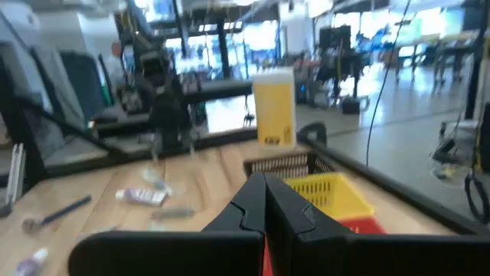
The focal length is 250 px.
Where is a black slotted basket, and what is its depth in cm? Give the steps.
Pixel: (298, 165)
Edge pixels: (246, 172), (325, 161)
Size in pixels = √((325 - 246)² + (172 - 161)²) = 80 px
Real size ≈ 15.6 cm
Distance = focal length · real size / size in pixels = 250 · 15.6 / 80 = 48.8 cm
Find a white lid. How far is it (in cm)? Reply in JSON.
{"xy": [40, 256], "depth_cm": 34.8}
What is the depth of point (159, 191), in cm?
52.9
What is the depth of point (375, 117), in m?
3.760
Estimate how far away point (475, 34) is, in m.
2.354
